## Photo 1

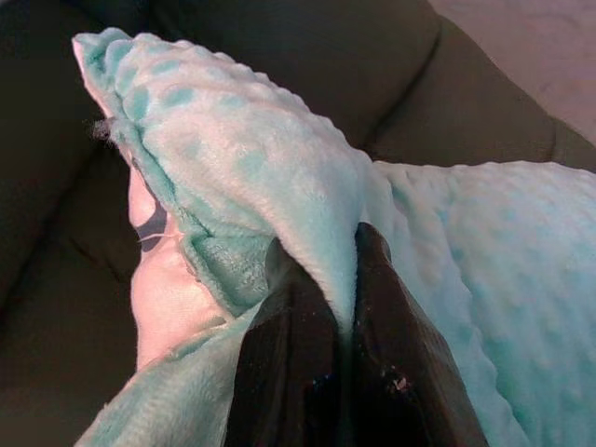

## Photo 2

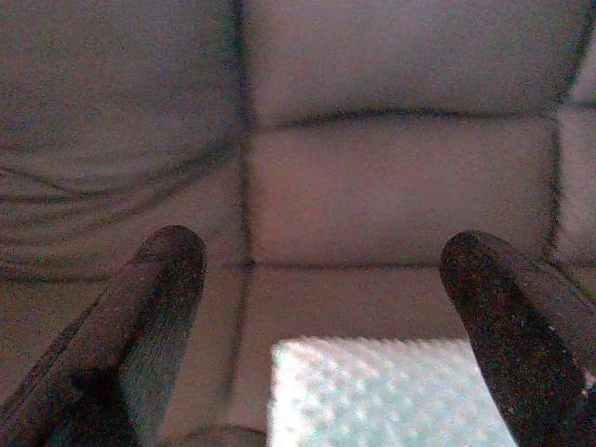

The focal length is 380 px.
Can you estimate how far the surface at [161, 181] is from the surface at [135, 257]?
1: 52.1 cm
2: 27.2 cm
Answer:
1
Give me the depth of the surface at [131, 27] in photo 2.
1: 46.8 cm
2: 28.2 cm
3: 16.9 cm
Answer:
1
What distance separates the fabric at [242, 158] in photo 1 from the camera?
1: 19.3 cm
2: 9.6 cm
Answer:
2
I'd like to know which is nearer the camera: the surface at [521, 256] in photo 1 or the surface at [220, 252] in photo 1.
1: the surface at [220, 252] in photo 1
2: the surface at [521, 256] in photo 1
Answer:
1
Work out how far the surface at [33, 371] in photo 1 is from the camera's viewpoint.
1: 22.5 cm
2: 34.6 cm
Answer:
2
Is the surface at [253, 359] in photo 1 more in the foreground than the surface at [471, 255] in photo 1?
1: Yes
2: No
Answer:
1
